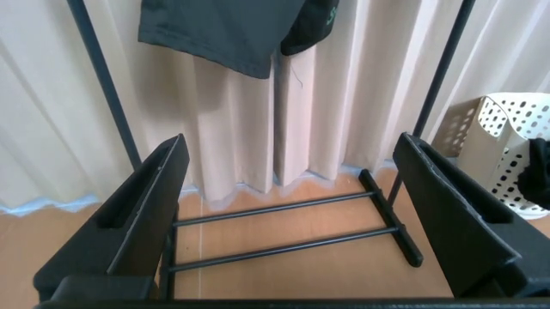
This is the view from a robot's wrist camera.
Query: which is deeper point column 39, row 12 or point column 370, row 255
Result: point column 370, row 255
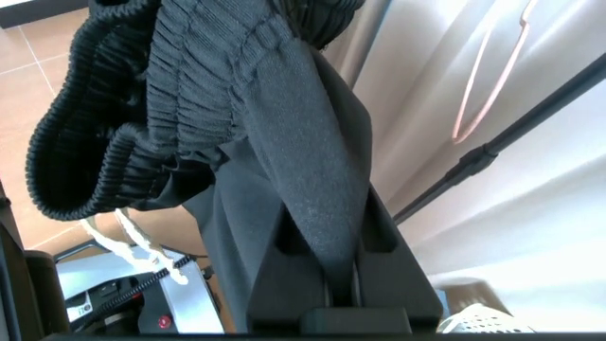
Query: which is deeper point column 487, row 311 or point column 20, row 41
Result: point column 20, row 41
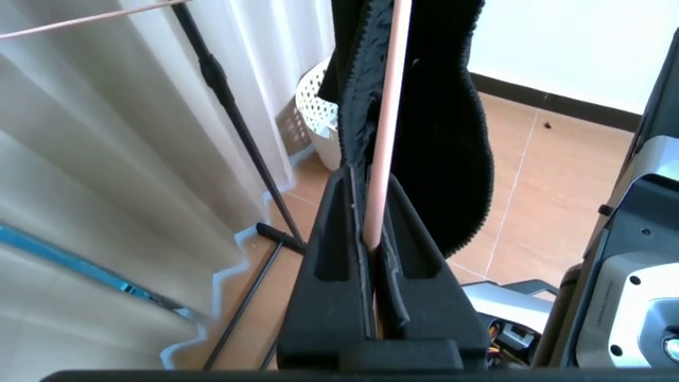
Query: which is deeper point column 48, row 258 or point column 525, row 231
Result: point column 525, row 231
